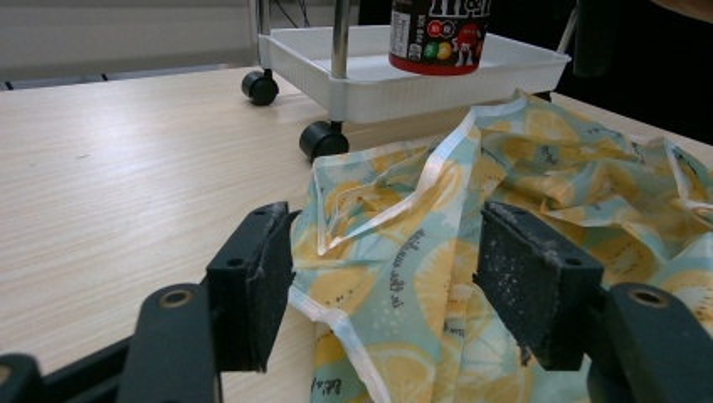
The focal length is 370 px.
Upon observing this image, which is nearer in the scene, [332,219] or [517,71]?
[332,219]

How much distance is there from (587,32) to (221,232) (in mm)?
293

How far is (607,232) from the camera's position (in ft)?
0.778

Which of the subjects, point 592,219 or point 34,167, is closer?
point 592,219

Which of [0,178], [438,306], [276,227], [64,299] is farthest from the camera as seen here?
[0,178]

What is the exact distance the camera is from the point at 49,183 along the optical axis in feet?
0.950

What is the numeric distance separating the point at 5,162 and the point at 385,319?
369mm

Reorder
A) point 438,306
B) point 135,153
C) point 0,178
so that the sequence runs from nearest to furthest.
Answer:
point 438,306 < point 0,178 < point 135,153

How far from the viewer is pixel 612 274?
0.756 feet

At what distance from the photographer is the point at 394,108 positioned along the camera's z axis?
0.309 meters

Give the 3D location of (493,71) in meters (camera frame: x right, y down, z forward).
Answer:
(0.136, -0.130, 0.361)

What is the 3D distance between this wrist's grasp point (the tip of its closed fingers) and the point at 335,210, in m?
0.121

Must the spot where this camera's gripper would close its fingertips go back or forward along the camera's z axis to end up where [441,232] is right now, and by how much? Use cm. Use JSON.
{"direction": "forward", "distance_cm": 3.5}

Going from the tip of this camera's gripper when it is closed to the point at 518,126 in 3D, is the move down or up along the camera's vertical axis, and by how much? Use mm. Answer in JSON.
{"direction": "up", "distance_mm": 64}

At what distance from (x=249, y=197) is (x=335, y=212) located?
3.93 inches

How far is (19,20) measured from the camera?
3.666 ft

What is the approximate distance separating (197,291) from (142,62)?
1.582 m

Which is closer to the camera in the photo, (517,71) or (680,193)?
(680,193)

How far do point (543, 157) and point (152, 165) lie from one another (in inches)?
13.21

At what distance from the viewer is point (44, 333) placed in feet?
0.586

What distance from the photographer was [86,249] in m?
0.230

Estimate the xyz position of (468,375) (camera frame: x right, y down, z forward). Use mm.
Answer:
(50, 77, 162)

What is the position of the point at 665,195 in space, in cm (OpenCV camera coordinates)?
(21.8, -0.4, 25.5)

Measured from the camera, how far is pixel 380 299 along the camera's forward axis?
0.133m

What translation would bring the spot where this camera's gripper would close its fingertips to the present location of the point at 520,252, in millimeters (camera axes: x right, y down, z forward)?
(27, 4, -33)

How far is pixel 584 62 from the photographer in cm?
26.2

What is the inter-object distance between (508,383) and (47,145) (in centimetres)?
42.5
